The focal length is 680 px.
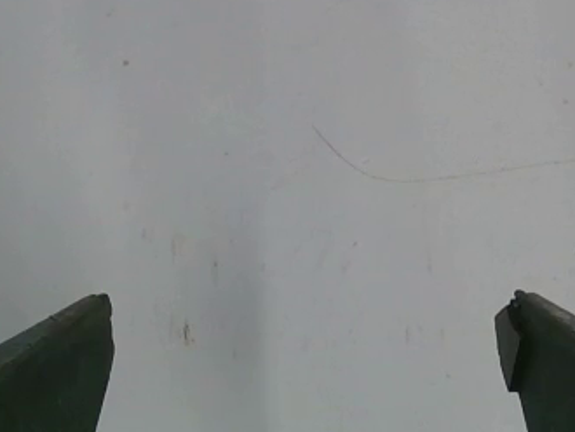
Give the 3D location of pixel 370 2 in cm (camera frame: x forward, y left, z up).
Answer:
(32.4, -4.0, 10.2)

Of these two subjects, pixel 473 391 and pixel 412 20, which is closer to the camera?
pixel 473 391

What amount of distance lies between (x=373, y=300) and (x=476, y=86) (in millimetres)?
111

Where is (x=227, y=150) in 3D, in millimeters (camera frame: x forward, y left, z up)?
(306, 26, 29)

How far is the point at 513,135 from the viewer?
0.304 meters

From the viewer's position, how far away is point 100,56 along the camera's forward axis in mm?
320

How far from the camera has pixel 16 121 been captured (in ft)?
1.026

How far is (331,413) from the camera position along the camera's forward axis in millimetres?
274

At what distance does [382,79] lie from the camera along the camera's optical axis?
1.028 ft

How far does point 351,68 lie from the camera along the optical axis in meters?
0.315

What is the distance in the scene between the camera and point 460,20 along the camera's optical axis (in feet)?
1.052

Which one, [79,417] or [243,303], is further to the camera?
[243,303]

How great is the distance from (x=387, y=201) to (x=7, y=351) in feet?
0.681

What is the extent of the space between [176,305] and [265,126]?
89mm

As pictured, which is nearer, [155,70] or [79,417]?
[79,417]

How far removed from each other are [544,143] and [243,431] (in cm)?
18.2

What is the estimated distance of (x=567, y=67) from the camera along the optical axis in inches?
12.30
